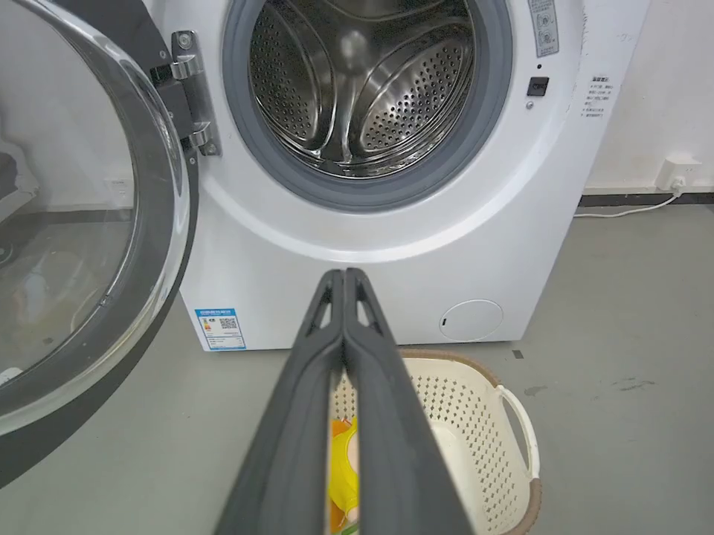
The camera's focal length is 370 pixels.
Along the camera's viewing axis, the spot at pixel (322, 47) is 28.0 in out.
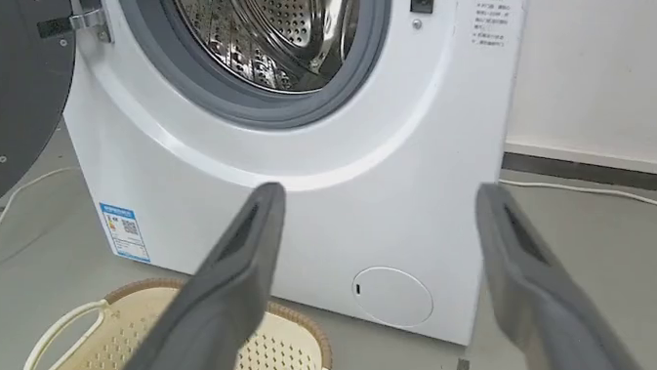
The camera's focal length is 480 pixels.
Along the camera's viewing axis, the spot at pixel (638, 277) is 30.7 in out.
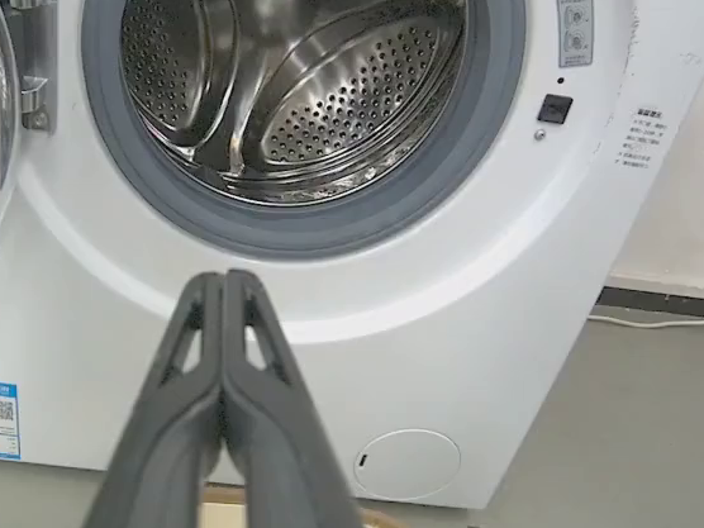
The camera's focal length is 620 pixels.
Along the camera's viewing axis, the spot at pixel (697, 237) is 50.0 in out.
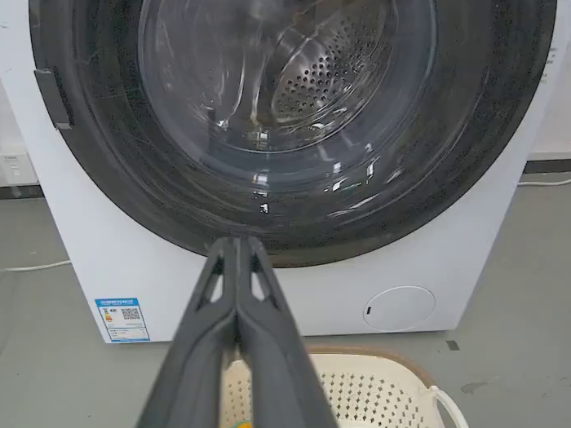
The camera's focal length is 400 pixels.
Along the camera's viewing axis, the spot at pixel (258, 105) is 19.0 in out.
